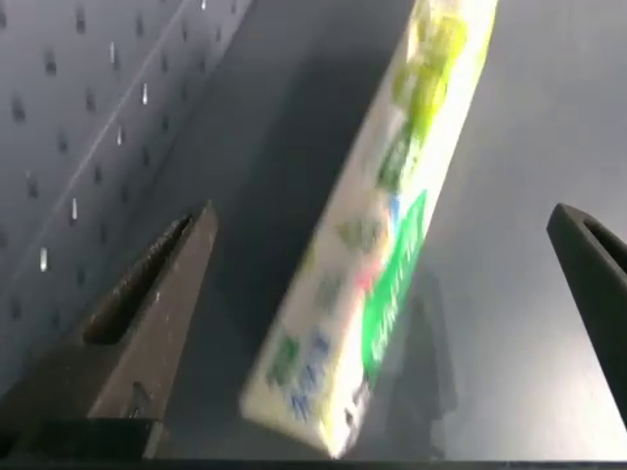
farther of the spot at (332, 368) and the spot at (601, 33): the spot at (601, 33)
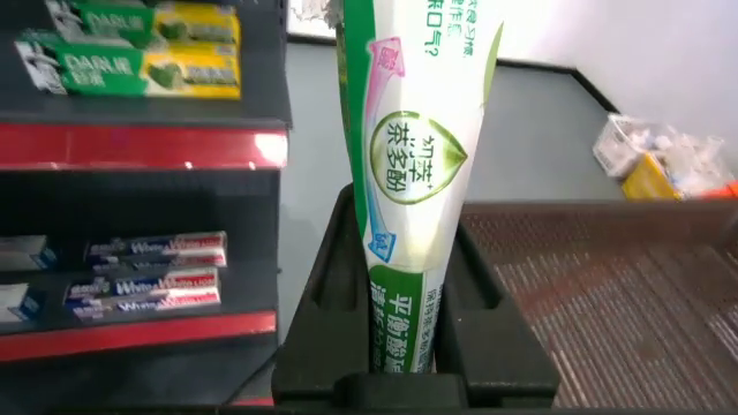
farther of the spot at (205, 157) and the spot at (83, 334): the spot at (83, 334)
